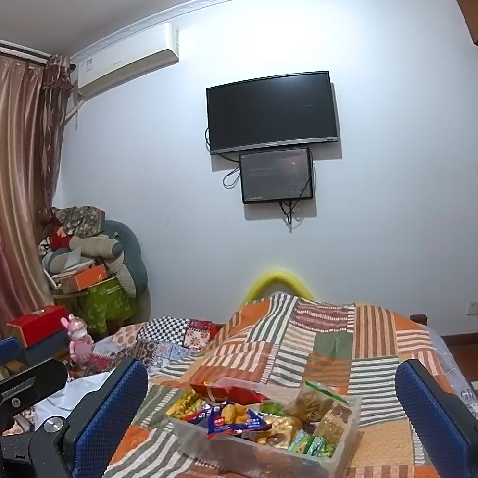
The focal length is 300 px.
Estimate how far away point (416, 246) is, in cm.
156.6
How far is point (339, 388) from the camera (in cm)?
62.9
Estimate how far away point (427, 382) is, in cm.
9.2
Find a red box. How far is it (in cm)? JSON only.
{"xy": [31, 329], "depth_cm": 91.5}
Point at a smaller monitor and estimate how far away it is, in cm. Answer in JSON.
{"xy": [271, 174], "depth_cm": 153.7}
